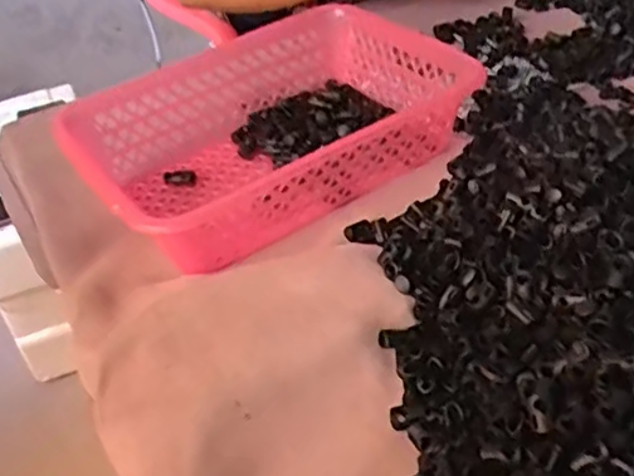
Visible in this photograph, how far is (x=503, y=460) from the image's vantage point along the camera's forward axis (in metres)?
0.35

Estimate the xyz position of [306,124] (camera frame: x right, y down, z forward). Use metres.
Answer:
(-0.009, -0.100, 0.637)

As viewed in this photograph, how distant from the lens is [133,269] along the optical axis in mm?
515

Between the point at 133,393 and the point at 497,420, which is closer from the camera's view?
the point at 497,420

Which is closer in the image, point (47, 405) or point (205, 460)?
point (205, 460)

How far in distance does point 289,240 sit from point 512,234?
0.556ft

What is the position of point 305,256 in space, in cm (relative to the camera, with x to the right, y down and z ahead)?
(-0.9, 1.4, 51.9)

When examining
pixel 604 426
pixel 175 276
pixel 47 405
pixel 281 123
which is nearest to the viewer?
pixel 604 426

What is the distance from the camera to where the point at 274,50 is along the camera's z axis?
66.3cm

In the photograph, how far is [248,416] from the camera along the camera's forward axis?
1.361ft

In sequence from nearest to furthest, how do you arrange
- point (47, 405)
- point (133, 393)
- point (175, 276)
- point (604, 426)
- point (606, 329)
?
point (604, 426)
point (606, 329)
point (133, 393)
point (175, 276)
point (47, 405)

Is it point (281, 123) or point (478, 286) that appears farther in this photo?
point (281, 123)

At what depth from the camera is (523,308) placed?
417 millimetres

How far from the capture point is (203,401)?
1.369ft

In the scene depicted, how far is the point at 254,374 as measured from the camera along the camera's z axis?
0.42 meters

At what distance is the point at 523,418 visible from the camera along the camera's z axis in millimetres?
364

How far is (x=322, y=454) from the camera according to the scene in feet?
1.29

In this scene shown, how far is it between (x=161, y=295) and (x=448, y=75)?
0.29 m

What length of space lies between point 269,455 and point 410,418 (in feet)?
0.27

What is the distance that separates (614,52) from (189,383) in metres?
0.53

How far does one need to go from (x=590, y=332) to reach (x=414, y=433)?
10.9 centimetres

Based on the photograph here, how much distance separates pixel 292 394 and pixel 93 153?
0.953 feet

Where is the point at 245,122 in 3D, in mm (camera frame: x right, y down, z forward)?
(-67, -109, 677)
